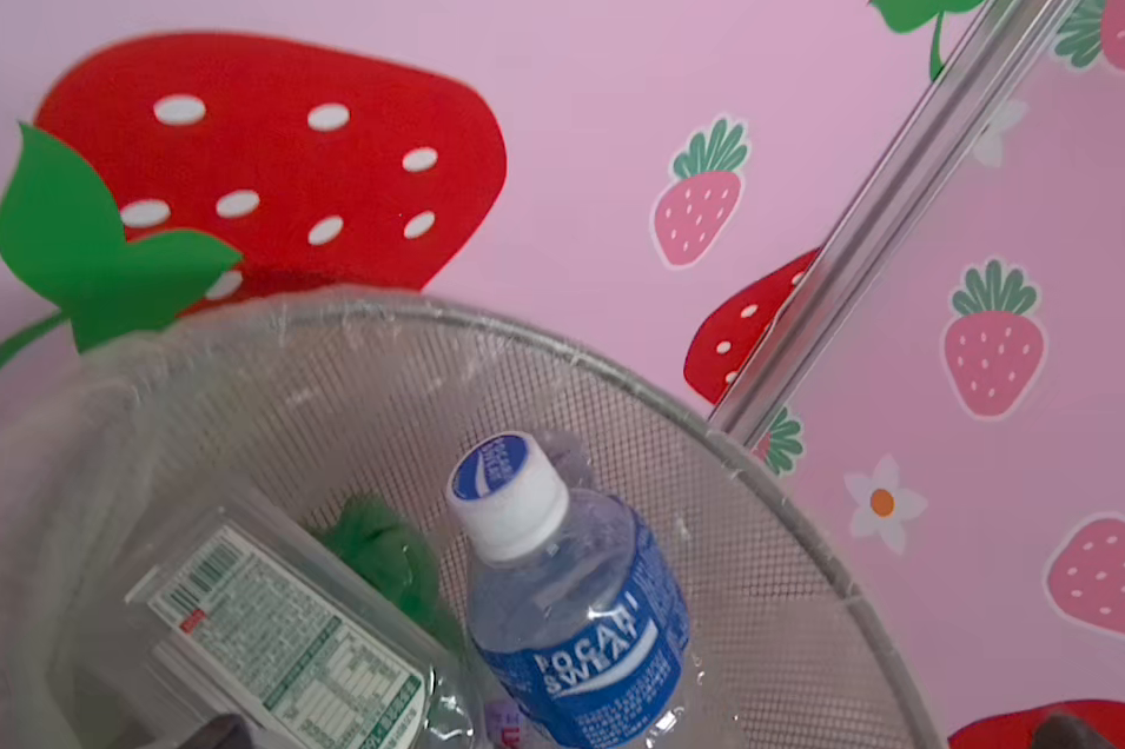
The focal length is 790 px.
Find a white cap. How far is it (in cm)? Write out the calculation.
Location: (507, 489)
Endpoints: (474, 447), (539, 545)
Size in pixels = √((539 - 474)² + (545 - 447)²) = 118 px
Actual size ≈ 3.7 cm
Distance from the camera = focal length × actual size / size in pixels = 790 × 3.7 / 118 = 24.8 cm
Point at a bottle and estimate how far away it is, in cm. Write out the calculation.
Location: (577, 616)
Endpoints: (508, 689), (683, 601)
Size in pixels = √((683 - 508)² + (689 - 601)²) = 196 px
Actual size ≈ 6.2 cm
Distance from the camera = focal length × actual size / size in pixels = 790 × 6.2 / 196 = 25.0 cm
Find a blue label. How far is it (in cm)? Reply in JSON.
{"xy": [593, 685], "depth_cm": 25.1}
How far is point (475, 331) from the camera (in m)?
0.29
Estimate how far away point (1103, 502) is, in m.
0.47
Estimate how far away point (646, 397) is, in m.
0.32
